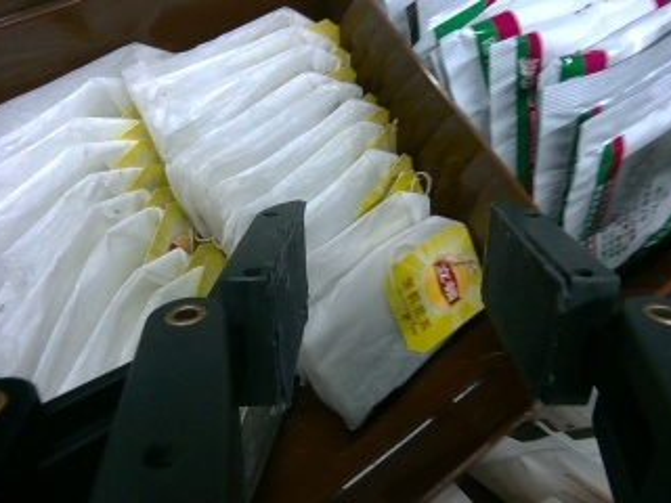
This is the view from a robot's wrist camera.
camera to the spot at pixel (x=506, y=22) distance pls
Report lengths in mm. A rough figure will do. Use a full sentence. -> The distance from the camera to the spot at pixel (x=506, y=22) is 115 millimeters.
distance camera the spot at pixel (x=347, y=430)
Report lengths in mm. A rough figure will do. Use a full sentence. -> The range from the camera to the spot at pixel (x=347, y=430) is 124 millimeters.
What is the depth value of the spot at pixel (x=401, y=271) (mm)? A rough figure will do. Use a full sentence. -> The spot at pixel (x=401, y=271) appears at a camera distance of 118 millimeters.
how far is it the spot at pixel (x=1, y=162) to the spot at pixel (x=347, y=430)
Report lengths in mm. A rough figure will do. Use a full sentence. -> Going straight from the spot at pixel (x=1, y=162) to the spot at pixel (x=347, y=430) covers 105 millimeters.
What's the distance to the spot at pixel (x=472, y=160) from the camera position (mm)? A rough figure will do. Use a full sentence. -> The distance from the camera to the spot at pixel (x=472, y=160) is 114 millimeters.
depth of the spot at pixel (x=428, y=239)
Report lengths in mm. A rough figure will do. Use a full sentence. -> The spot at pixel (x=428, y=239) sits 122 millimeters from the camera.
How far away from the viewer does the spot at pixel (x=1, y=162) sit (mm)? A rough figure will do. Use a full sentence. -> The camera depth at the spot at pixel (x=1, y=162) is 104 millimeters.
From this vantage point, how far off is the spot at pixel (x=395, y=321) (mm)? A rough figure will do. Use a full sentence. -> The camera sees the spot at pixel (x=395, y=321) at a depth of 117 millimeters.
